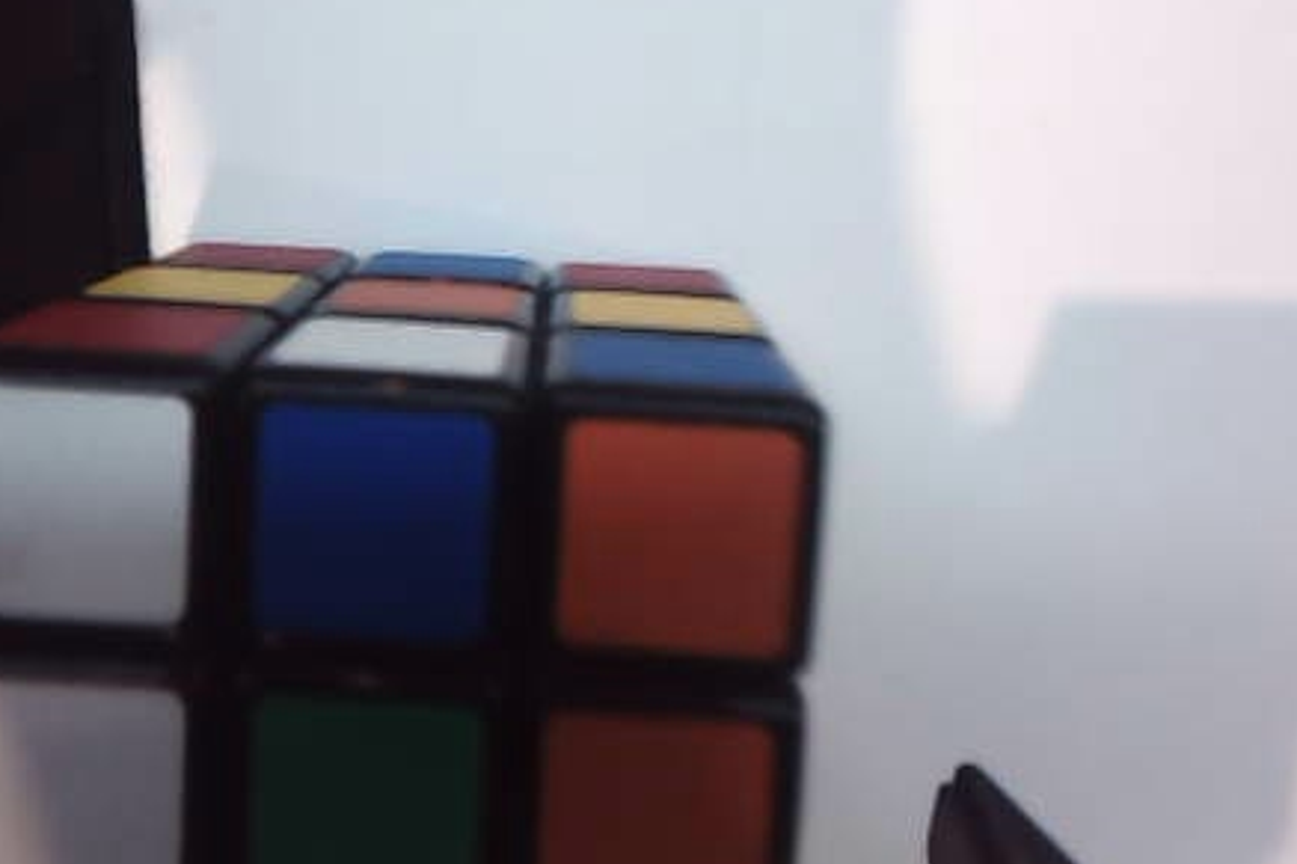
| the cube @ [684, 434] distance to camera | 3 inches |
